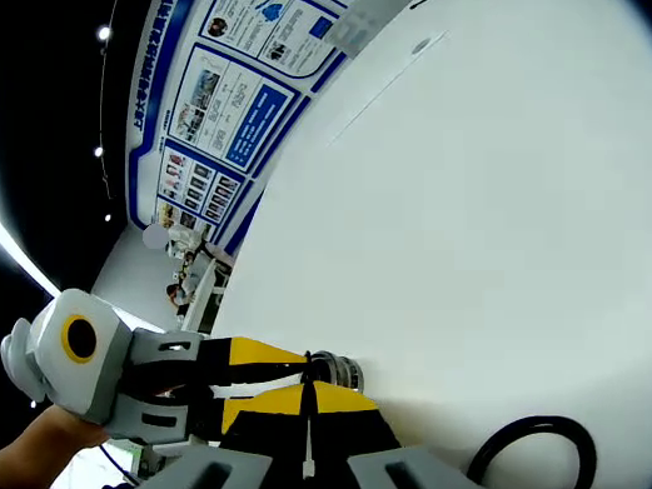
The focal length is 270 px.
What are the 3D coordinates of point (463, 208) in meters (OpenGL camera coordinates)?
(0.073, 0.020, -0.126)

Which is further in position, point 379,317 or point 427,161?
point 427,161

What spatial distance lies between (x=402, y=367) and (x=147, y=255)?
4572 mm

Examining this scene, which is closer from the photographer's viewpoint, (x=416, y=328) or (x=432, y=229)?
(x=416, y=328)

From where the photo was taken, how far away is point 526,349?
67 millimetres

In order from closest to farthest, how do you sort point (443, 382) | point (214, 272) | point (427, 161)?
point (443, 382) < point (427, 161) < point (214, 272)

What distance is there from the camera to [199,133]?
2.334 meters

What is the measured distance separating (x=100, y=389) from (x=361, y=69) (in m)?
0.744

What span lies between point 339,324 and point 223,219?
353.7cm

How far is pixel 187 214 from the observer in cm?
337.0

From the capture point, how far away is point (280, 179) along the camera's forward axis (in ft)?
2.341

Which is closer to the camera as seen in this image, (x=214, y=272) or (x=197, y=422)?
(x=197, y=422)

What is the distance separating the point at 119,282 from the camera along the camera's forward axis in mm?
3195

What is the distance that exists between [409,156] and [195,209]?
359.7 centimetres

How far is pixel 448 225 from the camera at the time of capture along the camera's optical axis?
13.1cm

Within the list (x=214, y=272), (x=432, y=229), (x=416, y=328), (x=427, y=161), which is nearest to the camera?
(x=416, y=328)

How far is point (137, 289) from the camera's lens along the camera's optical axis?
10.851 feet

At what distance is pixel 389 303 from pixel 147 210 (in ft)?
14.117

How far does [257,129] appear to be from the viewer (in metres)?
2.300

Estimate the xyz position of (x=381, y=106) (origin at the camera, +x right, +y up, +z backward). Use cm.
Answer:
(7.4, 18.0, -30.9)

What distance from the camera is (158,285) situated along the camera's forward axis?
138.18 inches

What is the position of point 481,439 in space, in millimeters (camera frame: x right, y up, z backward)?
(56, -66, -61)

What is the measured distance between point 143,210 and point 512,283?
173.92 inches
